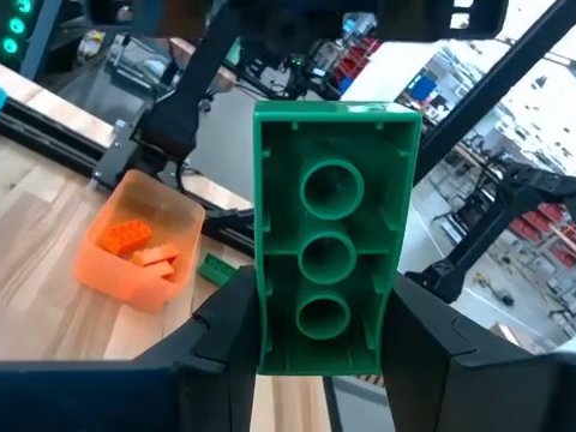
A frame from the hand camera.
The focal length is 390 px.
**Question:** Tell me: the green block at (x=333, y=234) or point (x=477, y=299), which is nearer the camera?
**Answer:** The green block at (x=333, y=234) is nearer.

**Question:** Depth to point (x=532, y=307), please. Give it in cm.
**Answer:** 499.0 centimetres from the camera.

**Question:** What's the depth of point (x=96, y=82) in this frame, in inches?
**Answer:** It's roughly 94.1 inches from the lens.

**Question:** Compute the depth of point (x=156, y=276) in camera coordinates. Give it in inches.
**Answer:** 17.4 inches.

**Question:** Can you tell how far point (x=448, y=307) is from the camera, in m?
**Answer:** Around 0.081 metres.

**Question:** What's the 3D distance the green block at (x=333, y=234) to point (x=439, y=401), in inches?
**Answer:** About 1.4 inches.

